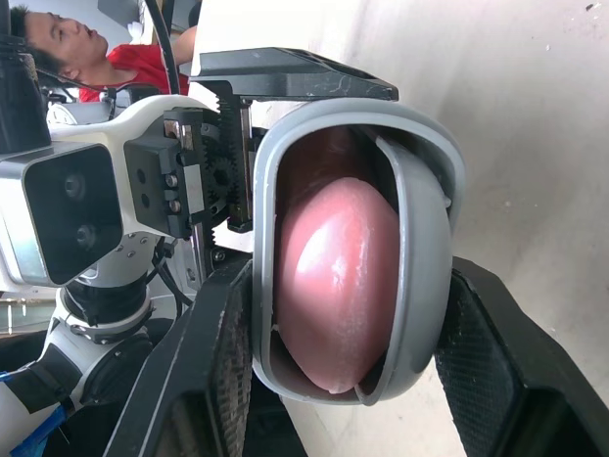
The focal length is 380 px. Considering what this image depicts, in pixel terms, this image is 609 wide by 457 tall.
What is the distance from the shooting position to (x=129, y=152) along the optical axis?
0.139 m

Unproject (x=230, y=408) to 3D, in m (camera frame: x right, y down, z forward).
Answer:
(-0.012, 0.030, 0.065)

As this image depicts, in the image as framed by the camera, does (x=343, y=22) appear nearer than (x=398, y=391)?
No

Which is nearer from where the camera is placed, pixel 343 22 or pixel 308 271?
pixel 308 271

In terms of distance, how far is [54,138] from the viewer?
0.129 m

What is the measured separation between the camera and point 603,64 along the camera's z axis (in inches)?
4.62

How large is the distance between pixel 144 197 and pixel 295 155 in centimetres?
9.0

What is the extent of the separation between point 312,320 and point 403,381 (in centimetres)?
2.0

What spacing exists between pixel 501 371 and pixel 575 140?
101 millimetres

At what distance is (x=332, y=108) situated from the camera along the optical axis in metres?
0.068

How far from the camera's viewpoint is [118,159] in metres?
0.139

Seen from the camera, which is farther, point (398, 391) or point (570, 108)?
point (570, 108)

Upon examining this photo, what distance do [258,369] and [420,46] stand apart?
0.178 meters

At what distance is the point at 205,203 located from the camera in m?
0.145

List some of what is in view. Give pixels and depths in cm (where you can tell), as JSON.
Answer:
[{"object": "grey-rimmed lid", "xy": [421, 201], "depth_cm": 6.3}, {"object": "person", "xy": [109, 62]}, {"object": "pink soap bar", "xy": [333, 278], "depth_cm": 7.1}]

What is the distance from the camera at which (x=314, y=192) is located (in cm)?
7.0

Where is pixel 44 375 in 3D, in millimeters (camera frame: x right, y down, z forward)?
(-190, 108, 280)

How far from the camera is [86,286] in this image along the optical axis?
25.4cm
